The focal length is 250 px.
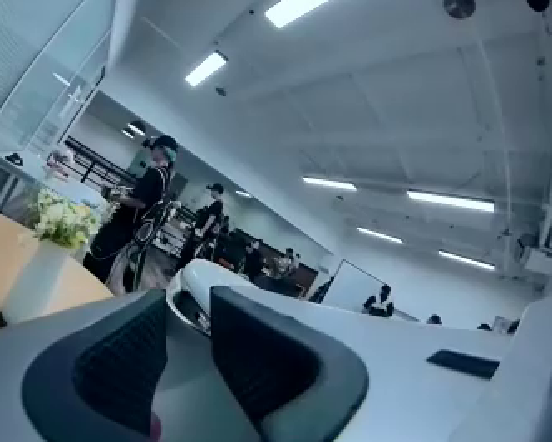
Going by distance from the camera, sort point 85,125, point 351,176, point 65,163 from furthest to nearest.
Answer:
1. point 351,176
2. point 85,125
3. point 65,163

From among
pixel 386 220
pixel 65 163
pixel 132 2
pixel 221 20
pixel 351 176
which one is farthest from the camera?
pixel 386 220

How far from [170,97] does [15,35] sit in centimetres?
377.1

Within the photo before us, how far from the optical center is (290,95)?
3839mm

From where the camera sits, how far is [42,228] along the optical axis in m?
0.284

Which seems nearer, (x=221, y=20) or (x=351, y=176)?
(x=221, y=20)

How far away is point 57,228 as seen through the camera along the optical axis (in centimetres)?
32.6

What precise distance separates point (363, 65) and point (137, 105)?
3.578 m

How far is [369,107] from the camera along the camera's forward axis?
3.524 meters

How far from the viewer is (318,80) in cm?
333.4

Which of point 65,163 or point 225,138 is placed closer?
point 65,163

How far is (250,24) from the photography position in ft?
8.557

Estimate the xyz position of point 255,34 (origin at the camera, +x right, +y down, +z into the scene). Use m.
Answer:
(-0.116, -2.395, 2.753)

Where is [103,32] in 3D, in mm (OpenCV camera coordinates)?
(-1467, -1725, 1499)

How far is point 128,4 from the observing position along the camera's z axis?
1559mm

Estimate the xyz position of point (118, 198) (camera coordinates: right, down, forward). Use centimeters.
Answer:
(-103.4, -12.0, 145.6)

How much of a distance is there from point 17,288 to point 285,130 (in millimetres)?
5043

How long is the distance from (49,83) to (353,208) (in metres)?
6.767

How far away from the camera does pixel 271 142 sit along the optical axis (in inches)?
217.90

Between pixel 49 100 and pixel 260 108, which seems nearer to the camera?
pixel 49 100

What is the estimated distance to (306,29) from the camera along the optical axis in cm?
252.5

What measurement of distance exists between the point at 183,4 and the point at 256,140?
3180 mm

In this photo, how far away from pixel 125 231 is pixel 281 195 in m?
4.678
